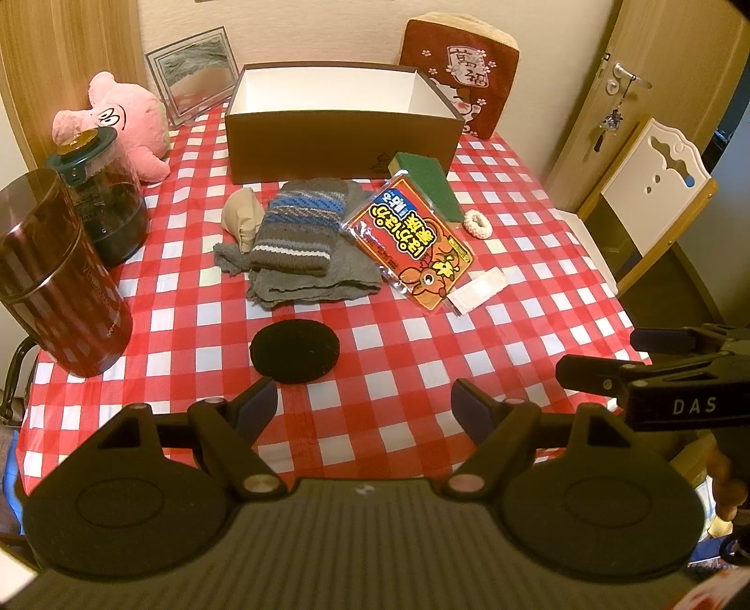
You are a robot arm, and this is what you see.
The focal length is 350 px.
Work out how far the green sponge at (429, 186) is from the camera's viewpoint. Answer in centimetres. 43.9 cm.
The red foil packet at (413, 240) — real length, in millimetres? 147 mm.
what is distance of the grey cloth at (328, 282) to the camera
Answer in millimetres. 365 mm.
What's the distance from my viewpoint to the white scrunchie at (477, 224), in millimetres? 469 mm.
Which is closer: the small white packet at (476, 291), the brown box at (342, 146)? The small white packet.
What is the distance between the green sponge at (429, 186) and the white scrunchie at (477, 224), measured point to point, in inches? 3.6 in.
